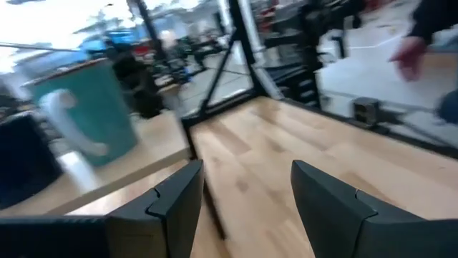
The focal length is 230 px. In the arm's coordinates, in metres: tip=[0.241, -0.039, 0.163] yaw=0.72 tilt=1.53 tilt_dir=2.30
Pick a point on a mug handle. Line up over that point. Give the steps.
Mug handle: pixel (58, 101)
Spot straight below the gripper: below the picture
Offset right in the picture ≈ -0.179 m
Offset up in the picture ≈ 0.136 m
Picture right, in the arm's axes = (cos(yaw), sin(yaw)) = (cos(0.72), sin(0.72)) = (0.752, 0.659)
Picture up, in the arm's axes = (-sin(yaw), cos(yaw)) = (-0.659, 0.752)
Move = offset right × picture right + offset up × picture up = -0.179 × (0.752, 0.659) + 0.136 × (-0.659, 0.752) = (-0.224, -0.016) m
New position = tip + move = (0.241, -0.039) + (-0.224, -0.016) = (0.017, -0.055) m
Length of the move = √((-0.224)² + (-0.016)²) = 0.225 m
Already lined up (within 0.02 m)? 0.225 ≥ 0.02, so no
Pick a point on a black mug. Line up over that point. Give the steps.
Black mug: pixel (31, 169)
Spot straight below the gripper: below the picture
Offset right in the picture ≈ -0.265 m
Offset up in the picture ≈ 0.142 m
Picture right, in the arm's axes = (cos(yaw), sin(yaw)) = (cos(0.72), sin(0.72)) = (0.752, 0.659)
Picture up, in the arm's axes = (-sin(yaw), cos(yaw)) = (-0.659, 0.752)
Move = offset right × picture right + offset up × picture up = -0.265 × (0.752, 0.659) + 0.142 × (-0.659, 0.752) = (-0.293, -0.068) m
New position = tip + move = (0.241, -0.039) + (-0.293, -0.068) = (-0.052, -0.107) m
Length of the move = √((-0.293)² + (-0.068)²) = 0.301 m
Already lined up (within 0.02 m)? 0.301 ≥ 0.02, so no
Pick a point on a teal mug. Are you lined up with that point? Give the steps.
Teal mug: pixel (76, 95)
Spot straight below the gripper: below the picture
Offset right in the picture ≈ -0.173 m
Offset up in the picture ≈ 0.157 m
Picture right, in the arm's axes = (cos(yaw), sin(yaw)) = (cos(0.72), sin(0.72)) = (0.752, 0.659)
Picture up, in the arm's axes = (-sin(yaw), cos(yaw)) = (-0.659, 0.752)
Move = offset right × picture right + offset up × picture up = -0.173 × (0.752, 0.659) + 0.157 × (-0.659, 0.752) = (-0.234, 0.004) m
New position = tip + move = (0.241, -0.039) + (-0.234, 0.004) = (0.007, -0.035) m
Length of the move = √((-0.234)² + 0.004²) = 0.234 m
Lined up (within 0.02 m)? 0.234 ≥ 0.02, so no
